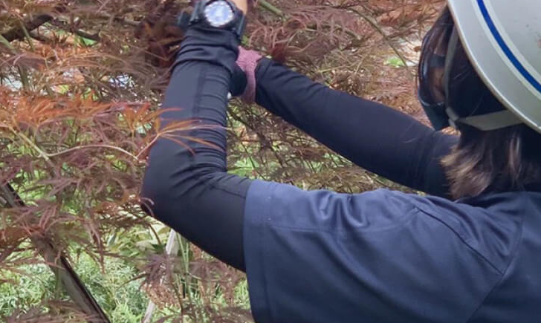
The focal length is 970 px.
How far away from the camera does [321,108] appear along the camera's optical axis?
184cm

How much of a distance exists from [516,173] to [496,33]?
8.0 inches

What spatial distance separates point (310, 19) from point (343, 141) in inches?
9.4

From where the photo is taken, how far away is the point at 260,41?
1.91 m

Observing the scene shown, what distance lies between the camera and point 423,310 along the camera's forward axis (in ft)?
4.14

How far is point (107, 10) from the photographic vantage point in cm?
174

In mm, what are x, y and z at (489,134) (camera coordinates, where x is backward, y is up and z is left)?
(-1443, 41, -328)

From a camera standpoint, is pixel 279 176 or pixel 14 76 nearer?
pixel 14 76

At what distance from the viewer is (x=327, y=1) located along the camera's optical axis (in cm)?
187

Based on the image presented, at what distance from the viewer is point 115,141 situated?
143 centimetres

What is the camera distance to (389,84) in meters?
2.16

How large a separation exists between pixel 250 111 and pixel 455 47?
27.6 inches

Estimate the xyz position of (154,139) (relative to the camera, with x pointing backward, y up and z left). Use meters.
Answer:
(-1.33, 0.03, 0.16)

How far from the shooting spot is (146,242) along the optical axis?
3100 millimetres

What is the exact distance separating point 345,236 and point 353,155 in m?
0.60

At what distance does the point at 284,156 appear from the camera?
2.16m

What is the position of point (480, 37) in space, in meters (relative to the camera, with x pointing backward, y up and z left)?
(-1.38, 0.18, -0.30)

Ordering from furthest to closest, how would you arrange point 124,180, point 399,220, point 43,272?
point 43,272
point 124,180
point 399,220

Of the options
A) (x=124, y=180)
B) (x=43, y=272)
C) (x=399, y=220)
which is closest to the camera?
(x=399, y=220)

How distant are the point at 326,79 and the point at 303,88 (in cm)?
21

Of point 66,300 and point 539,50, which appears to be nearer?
point 539,50

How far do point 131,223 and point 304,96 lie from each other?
41 centimetres

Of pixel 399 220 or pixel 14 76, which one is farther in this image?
pixel 14 76
